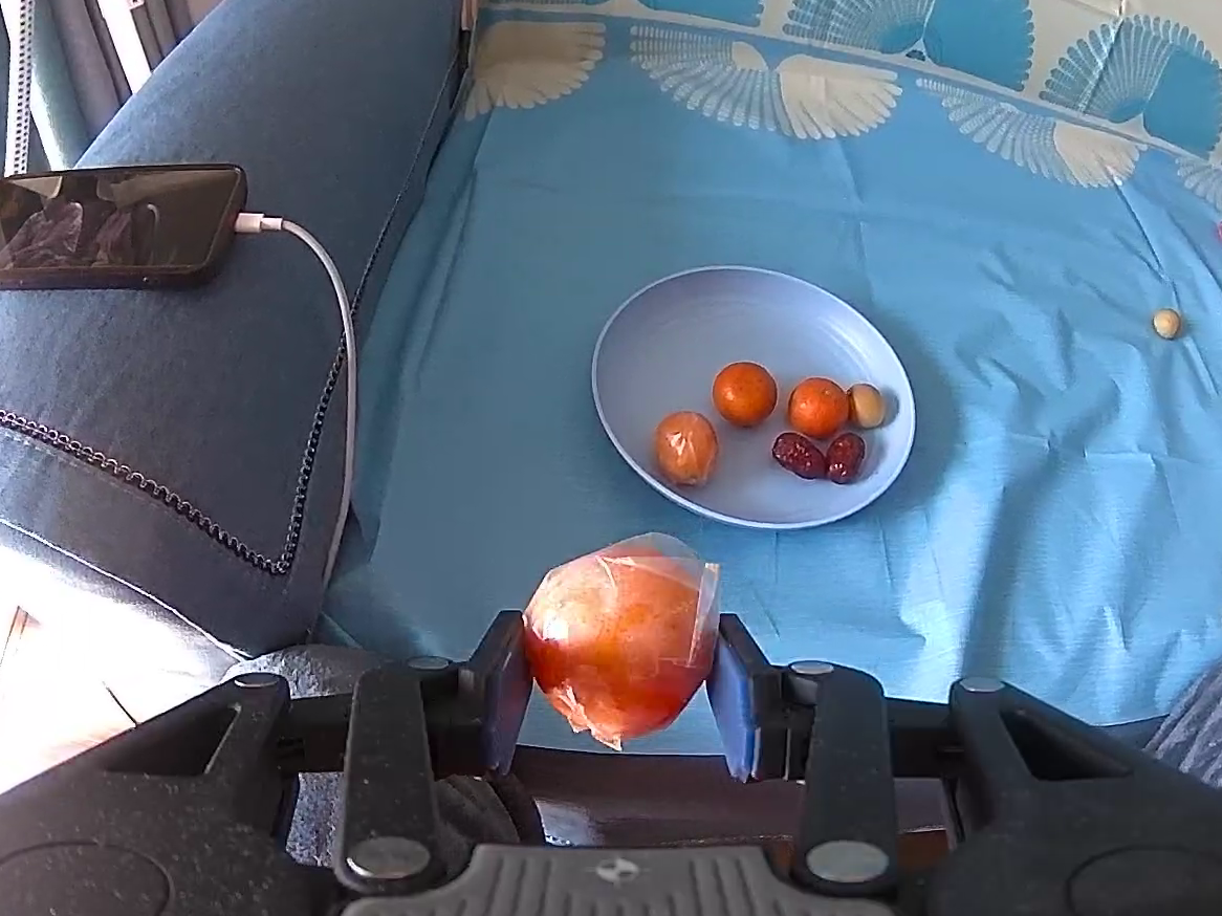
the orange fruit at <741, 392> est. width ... 1.5 in.
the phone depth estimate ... 11.7 in.
